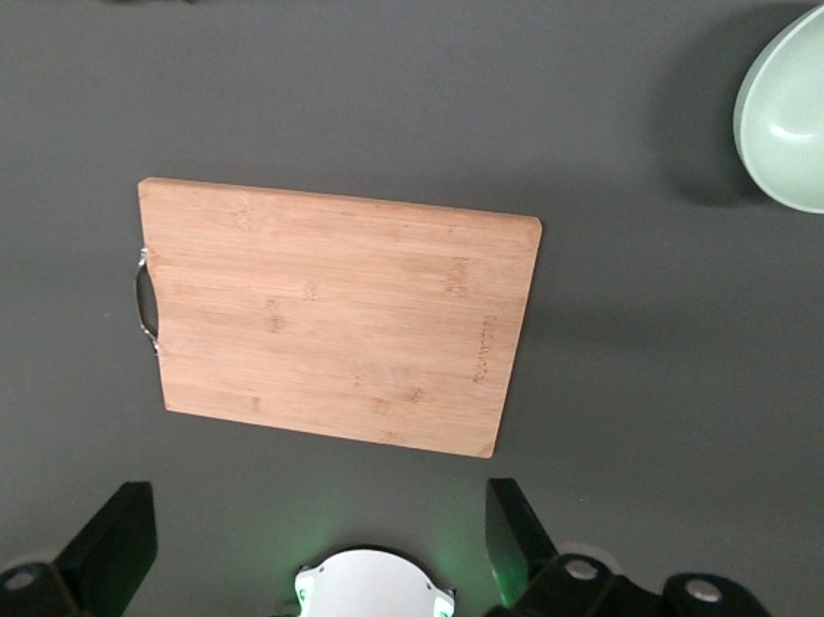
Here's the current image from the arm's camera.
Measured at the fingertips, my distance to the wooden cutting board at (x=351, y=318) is thirty-four centimetres.
